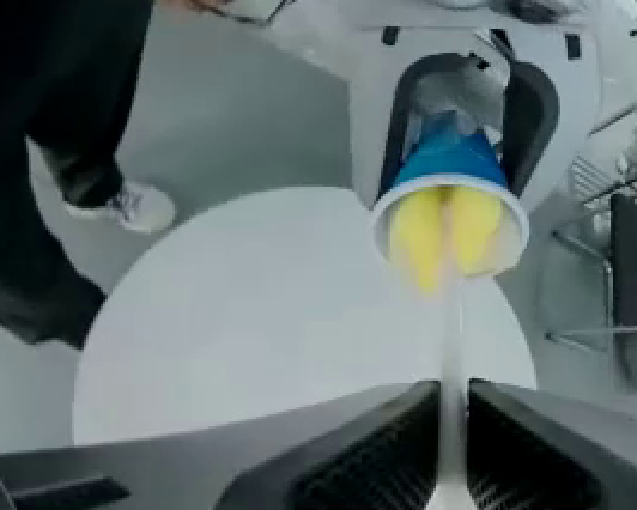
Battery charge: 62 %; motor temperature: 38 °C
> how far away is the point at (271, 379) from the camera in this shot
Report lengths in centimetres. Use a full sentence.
Seen from the camera, the point at (271, 379) lies at a depth of 35.6 cm.
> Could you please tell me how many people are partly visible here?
One person is partly visible.
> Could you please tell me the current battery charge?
The battery charge is 62 %.
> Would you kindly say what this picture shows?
It shows a gripper holding a white handle with something yellow at its end, at the opening of a blue and white cup above a round white table.
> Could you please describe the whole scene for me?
A gripper at the bottom of the view holds a thin white handle that leads to something yellow at the mouth of a blue and white cup. Another dark-padded gripper appears to hold the cup above a round white table. A person in dark trousers and a light shoe stands on the left, on a grey floor.
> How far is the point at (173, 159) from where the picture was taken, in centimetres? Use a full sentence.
Looking through the camera, the point at (173, 159) is about 110.2 cm away.
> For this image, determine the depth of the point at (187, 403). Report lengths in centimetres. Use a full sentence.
The distance between the lens and the point at (187, 403) is 33.5 cm.
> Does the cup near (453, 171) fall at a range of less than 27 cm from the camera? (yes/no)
Yes.
